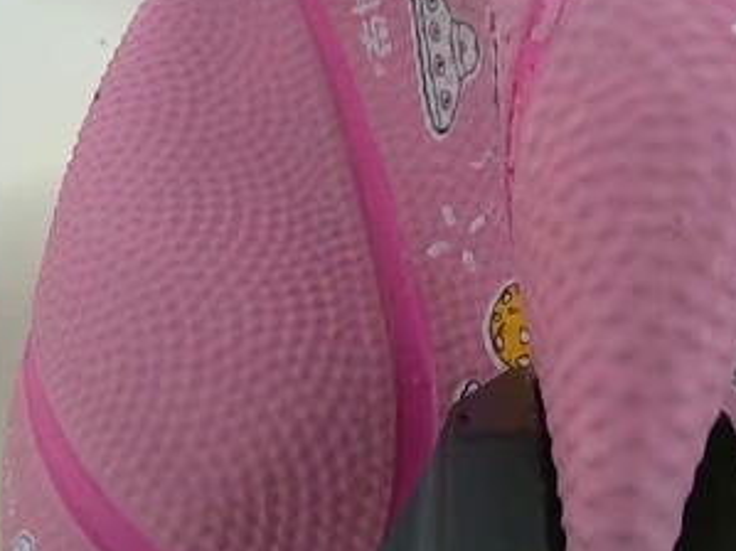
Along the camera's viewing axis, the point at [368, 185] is 0.12 m out.
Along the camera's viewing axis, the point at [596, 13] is 0.07 m out.
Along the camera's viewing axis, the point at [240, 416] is 0.11 m out.
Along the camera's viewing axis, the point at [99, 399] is 0.11 m out.
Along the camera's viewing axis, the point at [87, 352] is 0.12 m out.
